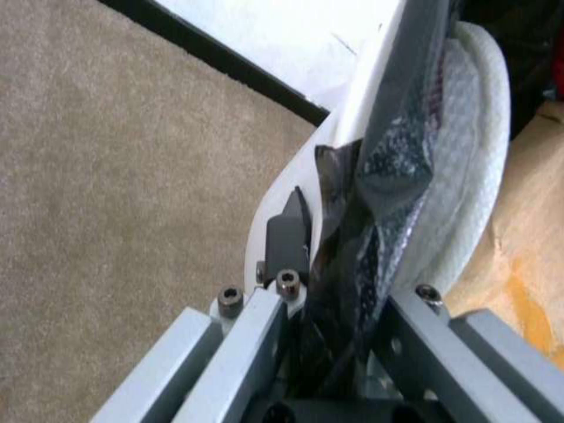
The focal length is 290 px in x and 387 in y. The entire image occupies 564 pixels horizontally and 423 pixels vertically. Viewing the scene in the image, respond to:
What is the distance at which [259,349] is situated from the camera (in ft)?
0.242

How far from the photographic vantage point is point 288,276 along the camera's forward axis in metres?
0.103

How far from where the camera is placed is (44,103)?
16.79 inches

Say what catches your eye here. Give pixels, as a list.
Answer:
- slipper (470, 177)

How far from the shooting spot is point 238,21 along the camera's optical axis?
0.579 meters

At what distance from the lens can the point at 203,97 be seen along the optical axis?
61.2 cm

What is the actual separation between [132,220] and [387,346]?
1.499 feet

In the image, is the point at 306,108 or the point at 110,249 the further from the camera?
the point at 306,108

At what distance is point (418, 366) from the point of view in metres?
0.077

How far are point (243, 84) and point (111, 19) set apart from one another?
28.1 centimetres

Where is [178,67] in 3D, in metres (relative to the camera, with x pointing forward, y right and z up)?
(0.594, -0.215, 0.222)

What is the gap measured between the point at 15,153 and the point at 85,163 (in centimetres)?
8.0

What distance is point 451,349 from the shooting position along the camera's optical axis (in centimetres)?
7.1

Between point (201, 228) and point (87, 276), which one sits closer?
point (87, 276)

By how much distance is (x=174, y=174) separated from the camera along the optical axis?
52.2 centimetres

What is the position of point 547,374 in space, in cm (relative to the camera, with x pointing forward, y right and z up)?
(6.6, 6.2, -2.9)

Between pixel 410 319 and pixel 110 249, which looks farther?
pixel 110 249

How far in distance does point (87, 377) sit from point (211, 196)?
11.35 inches
